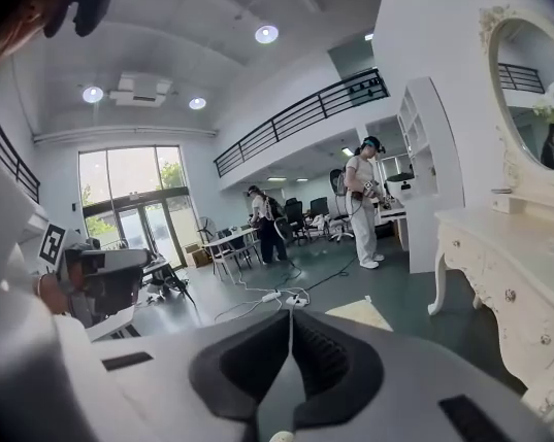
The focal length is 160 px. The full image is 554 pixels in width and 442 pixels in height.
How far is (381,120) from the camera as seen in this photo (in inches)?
102.94

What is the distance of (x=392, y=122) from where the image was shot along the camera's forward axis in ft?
8.715

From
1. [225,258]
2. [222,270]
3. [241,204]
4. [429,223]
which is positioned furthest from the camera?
[241,204]

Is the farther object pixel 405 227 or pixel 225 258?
pixel 225 258

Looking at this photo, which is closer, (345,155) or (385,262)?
(385,262)

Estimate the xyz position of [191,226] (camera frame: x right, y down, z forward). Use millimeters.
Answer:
(-3050, 153, 5191)

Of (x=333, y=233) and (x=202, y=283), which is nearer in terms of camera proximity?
(x=202, y=283)

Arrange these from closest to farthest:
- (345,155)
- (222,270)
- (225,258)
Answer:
(225,258), (222,270), (345,155)

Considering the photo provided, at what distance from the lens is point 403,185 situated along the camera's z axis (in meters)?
2.111

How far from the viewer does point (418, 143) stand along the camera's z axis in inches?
50.68

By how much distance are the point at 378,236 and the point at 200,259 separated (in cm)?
469.4

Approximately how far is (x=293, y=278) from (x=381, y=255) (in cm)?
129.5

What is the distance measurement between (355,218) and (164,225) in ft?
18.010

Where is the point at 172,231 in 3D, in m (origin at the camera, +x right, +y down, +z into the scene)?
(-3.492, 0.301, 4.708)

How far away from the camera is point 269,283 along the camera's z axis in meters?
2.100

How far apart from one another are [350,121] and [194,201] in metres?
5.236

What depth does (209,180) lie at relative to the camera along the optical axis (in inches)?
224.00

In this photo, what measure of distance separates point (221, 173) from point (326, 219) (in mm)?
4677

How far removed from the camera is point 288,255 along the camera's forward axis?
319.1cm

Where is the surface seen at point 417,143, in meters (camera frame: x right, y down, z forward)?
(1.672, -0.983, 1.362)

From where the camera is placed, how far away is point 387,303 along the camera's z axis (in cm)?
102.5

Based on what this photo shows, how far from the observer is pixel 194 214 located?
5.252m

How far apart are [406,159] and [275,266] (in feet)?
15.353
